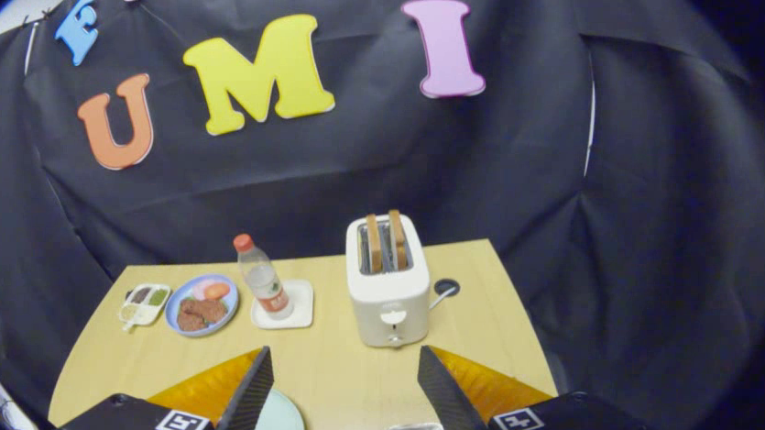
right or left: where does the small divided tray seen at (144, 304) have to go to get to the bottle?
right
For the white toaster, the stationary target, which direction must the bottle be moved horizontally in the image?
right
When the small divided tray seen at (144, 304) is moved to the white coaster seen at (288, 309), does it go right or left in the photo?
right
Would a robot that picked up the small divided tray seen at (144, 304) and carried it to the white toaster need to move it farther from the camera or closer to the camera?
closer
For the white coaster seen at (288, 309) to reach the white toaster, which depth direction relative to the camera is needed: farther or closer?
closer
At a 20 centimeters opening, is the white toaster narrow enough for the gripper fingers? Return a boolean.
true
